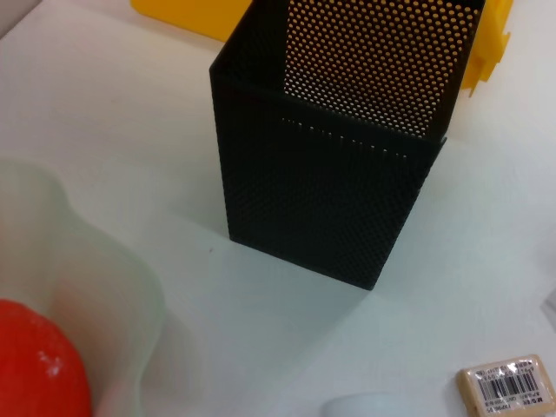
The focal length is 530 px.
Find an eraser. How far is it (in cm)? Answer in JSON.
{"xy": [508, 387], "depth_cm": 20.8}
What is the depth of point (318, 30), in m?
0.218
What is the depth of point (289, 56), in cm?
23.3
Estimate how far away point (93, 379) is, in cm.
20.3
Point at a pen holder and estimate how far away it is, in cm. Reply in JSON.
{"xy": [339, 174], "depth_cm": 17.5}
